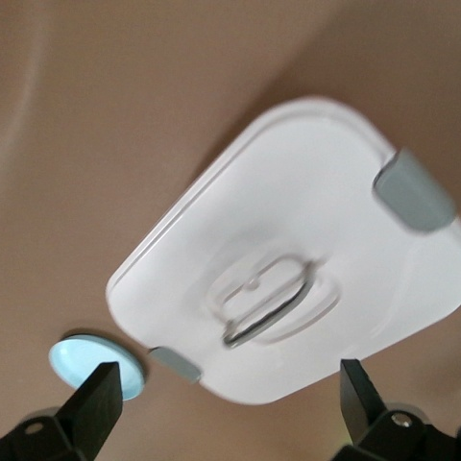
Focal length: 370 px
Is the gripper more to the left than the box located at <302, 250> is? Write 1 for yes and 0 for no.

1

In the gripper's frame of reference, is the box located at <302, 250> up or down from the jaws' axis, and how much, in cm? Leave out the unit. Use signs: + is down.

-2.6

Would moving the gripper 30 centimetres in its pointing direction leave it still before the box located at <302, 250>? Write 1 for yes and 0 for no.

0

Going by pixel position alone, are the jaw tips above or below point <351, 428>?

above

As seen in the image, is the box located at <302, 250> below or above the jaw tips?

above

